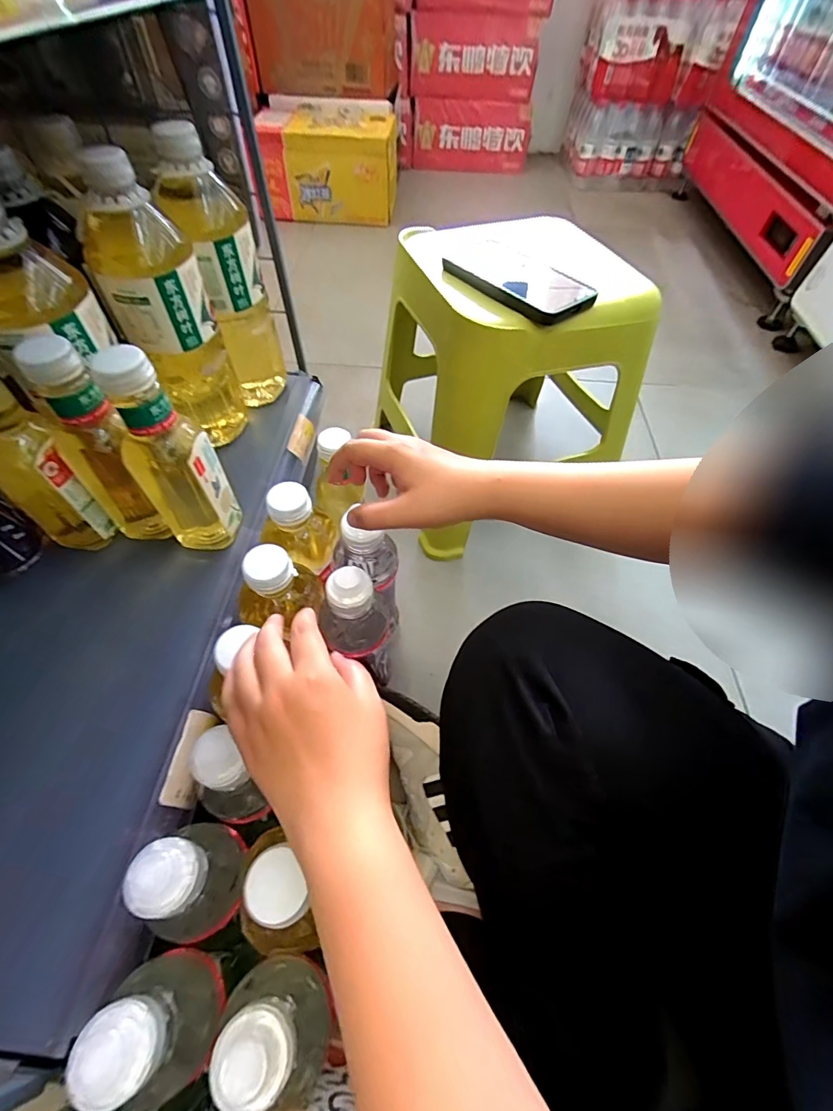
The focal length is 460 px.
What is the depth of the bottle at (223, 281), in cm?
53.3
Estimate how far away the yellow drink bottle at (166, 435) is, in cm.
41.9
